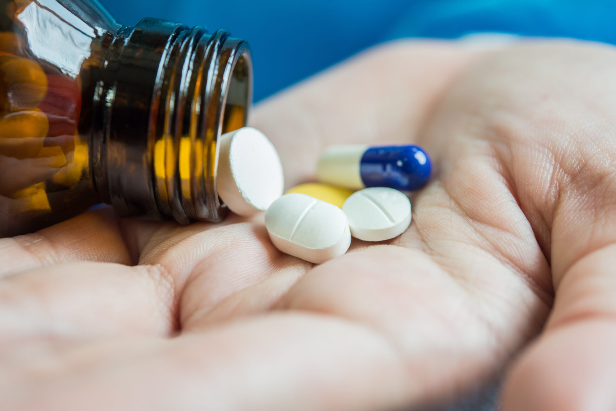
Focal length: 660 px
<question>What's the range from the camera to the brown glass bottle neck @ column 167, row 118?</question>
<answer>91 mm</answer>
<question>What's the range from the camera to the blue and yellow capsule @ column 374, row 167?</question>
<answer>108 mm</answer>
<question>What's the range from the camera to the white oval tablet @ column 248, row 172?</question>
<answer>101 mm</answer>
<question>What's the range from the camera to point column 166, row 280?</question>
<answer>87 mm</answer>
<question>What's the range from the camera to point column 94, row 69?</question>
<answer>92 mm</answer>
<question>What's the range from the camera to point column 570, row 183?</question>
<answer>88 mm</answer>
